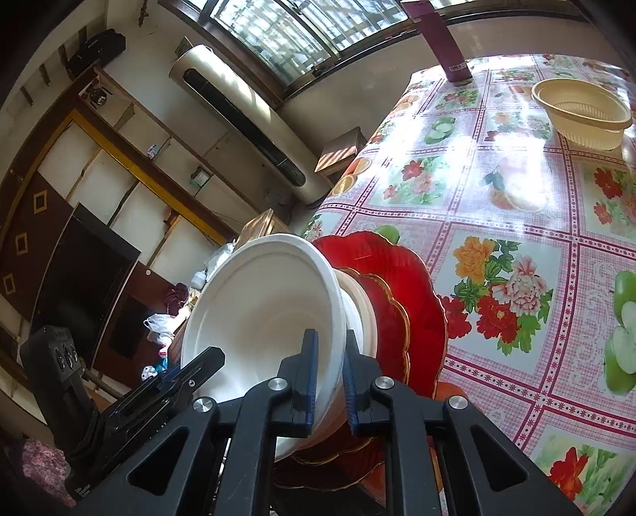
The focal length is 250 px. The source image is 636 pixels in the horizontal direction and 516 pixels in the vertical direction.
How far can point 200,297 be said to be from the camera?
18.7 cm

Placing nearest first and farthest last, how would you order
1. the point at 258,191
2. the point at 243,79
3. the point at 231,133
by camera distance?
the point at 243,79, the point at 231,133, the point at 258,191

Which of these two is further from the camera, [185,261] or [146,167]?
[185,261]

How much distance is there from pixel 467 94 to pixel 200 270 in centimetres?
205.3

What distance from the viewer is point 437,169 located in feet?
0.816

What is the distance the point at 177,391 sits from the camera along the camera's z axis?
12.7cm

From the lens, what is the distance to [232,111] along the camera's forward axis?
4.498 feet

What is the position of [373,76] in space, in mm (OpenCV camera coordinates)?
(285, -1158, 1077)

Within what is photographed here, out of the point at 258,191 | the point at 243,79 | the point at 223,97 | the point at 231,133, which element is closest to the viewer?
the point at 223,97

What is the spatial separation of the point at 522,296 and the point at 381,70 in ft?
4.856

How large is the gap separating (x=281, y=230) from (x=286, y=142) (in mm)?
783

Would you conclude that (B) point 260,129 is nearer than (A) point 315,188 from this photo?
Yes

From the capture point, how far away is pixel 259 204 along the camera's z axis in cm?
198.8

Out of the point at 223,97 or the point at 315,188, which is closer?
the point at 223,97

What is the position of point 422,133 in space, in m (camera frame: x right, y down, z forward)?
(0.151, -0.215, 0.310)

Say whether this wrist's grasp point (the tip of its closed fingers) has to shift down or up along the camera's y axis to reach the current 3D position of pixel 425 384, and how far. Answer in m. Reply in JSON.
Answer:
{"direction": "down", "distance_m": 0.021}

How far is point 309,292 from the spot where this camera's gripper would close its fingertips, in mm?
46

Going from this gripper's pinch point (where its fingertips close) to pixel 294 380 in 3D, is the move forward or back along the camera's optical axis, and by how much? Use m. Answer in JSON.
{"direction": "back", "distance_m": 0.044}

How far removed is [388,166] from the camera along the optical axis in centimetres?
30.9

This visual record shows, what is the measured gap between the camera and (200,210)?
1695mm

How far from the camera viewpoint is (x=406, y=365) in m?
0.131

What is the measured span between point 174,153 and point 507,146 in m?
1.981

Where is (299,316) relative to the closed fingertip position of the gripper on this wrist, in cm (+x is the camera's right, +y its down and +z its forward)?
(-2.0, -0.5, 4.9)

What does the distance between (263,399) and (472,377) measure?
12.8cm

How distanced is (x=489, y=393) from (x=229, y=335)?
20.0 cm

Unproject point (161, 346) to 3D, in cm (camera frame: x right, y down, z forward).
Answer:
(-128.8, 58.2, 156.9)

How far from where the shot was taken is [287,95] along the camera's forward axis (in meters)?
1.567
